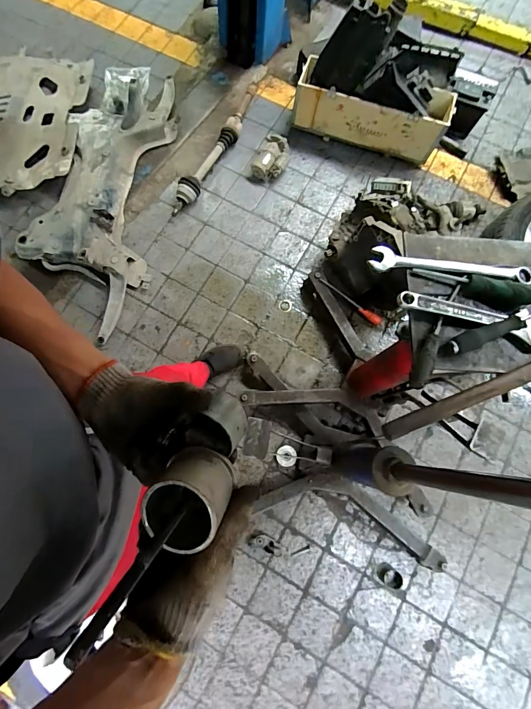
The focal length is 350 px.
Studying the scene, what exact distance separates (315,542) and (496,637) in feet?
2.145

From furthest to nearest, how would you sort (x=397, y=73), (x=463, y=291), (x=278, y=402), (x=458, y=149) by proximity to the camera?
(x=458, y=149) > (x=397, y=73) > (x=278, y=402) > (x=463, y=291)

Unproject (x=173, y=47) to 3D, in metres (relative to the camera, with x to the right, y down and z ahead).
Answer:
(-0.494, -1.619, 1.805)

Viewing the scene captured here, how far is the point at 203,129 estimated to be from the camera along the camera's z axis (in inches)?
66.64

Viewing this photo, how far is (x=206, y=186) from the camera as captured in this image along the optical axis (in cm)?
161.7

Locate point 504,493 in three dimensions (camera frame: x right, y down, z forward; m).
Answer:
(0.323, 0.189, 0.523)

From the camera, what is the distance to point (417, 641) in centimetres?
126.6

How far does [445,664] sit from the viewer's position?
1.258 metres

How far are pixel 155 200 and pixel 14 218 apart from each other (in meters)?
0.641

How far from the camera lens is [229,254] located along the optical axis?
5.072 ft

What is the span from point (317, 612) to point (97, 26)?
2.969 metres

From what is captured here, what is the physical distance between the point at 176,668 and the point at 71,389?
10.46 inches

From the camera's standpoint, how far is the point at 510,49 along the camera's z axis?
1881 millimetres

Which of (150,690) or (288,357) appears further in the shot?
(288,357)

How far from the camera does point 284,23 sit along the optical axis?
1799 millimetres

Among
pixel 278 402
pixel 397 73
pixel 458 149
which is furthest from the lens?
pixel 458 149

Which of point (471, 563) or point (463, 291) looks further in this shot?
point (471, 563)

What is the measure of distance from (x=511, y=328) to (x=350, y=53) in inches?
55.93

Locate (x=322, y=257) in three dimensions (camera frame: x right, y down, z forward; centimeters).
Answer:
(23.8, -42.7, 157.0)

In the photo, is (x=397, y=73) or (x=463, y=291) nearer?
(x=463, y=291)

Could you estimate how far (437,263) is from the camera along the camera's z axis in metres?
0.631

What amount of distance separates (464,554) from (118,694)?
143.6 cm

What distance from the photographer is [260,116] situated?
1715 millimetres
